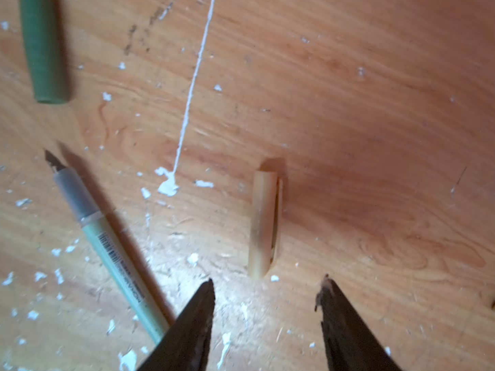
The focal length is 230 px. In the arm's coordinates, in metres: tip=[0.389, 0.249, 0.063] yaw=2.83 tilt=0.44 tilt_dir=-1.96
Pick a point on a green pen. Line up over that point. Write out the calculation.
Green pen: pixel (96, 228)
Going straight down, the gripper lands at: (267, 255)
Offset right in the image ~ -0.096 m
Offset up in the image ~ 0.014 m
Image right, in the arm's axes = (cos(yaw), sin(yaw)) = (cos(2.83), sin(2.83)) = (-0.952, 0.307)
Image up, in the arm's axes = (-sin(yaw), cos(yaw)) = (-0.307, -0.952)
Move = offset right * image right + offset up * image up = -0.096 * (-0.952, 0.307) + 0.014 * (-0.307, -0.952) = (0.087, -0.043) m
Target = tip + move = (0.389, 0.249) + (0.087, -0.043) = (0.476, 0.206) m
Length of the move = sqrt(0.087**2 + (-0.043)**2) = 0.097 m
Lined up to begin with (within 0.02 m)? 0.097 >= 0.02, so no
